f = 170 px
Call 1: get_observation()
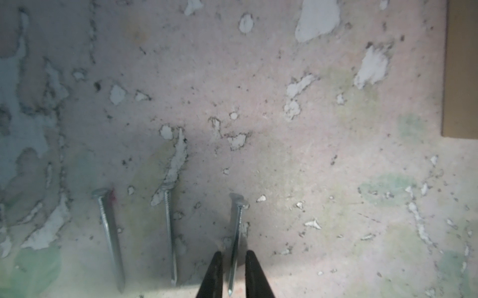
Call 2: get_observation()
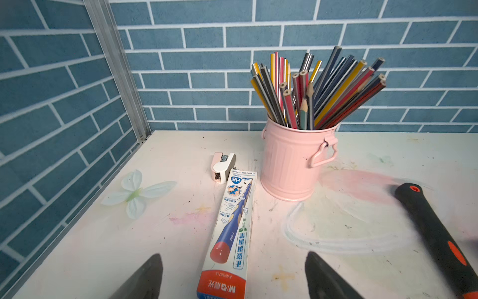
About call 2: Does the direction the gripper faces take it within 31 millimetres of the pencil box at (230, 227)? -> no
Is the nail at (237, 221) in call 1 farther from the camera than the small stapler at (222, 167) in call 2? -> no
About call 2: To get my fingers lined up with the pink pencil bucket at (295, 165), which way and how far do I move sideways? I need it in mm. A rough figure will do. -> right by 81 millimetres
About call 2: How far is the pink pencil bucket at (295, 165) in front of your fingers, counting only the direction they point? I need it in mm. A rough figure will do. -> ~131 millimetres
